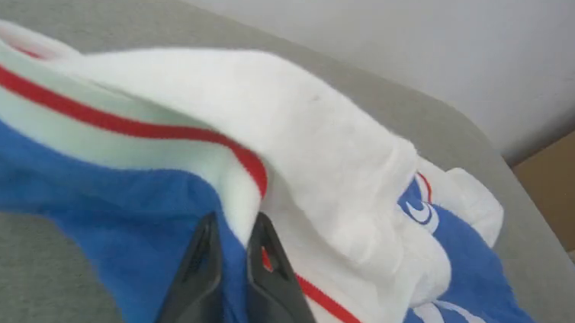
Input: How much more remote from the camera is the surface at x=466, y=52 than the surface at x=72, y=5? Answer in a sentence.
Output: The surface at x=466, y=52 is 0.454 m farther back.
Input: Which is nearer to the camera, would you say: the surface at x=473, y=37 or the surface at x=106, y=267? Answer in a sentence.
Output: The surface at x=106, y=267 is closest.
Input: Which is further off, the surface at x=473, y=100 or the surface at x=213, y=27? Tell me briefly.
Output: The surface at x=473, y=100, by depth.
Input: From where this photo was taken, how far away is the surface at x=549, y=190? Answer in a sentence.
Output: It's 0.954 m away.
Input: How far is the surface at x=466, y=52 away from the surface at x=72, y=5? Answer in a sentence.
Output: I'd say 0.646 m.
Input: how far away is the surface at x=473, y=37 from the surface at x=213, y=27
Tell me briefly.
Output: Roughly 0.506 m in a straight line.
Input: Could you tell me how far apart the surface at x=549, y=190 and the surface at x=473, y=100 really are? Answer in a sentence.
Output: It comes to 0.340 m.
